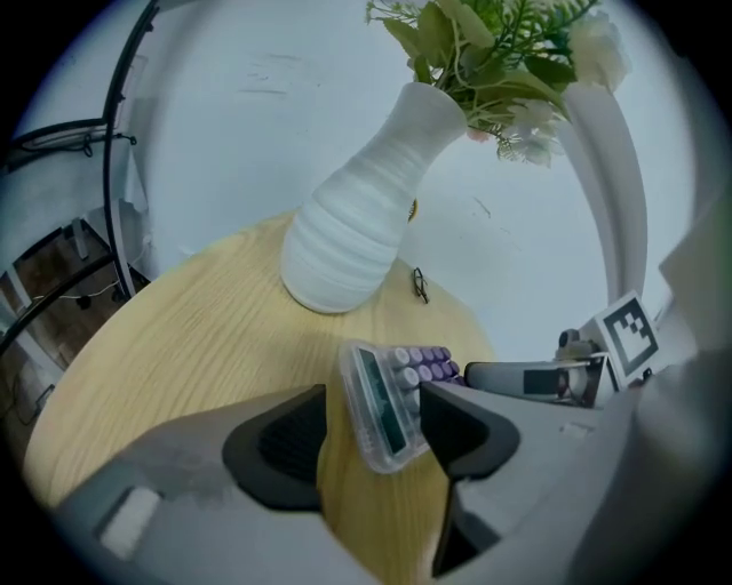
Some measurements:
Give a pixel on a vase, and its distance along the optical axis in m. 360,223, 0.11m
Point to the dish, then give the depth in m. No dish visible.
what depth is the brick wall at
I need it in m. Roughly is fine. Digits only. Not in view.
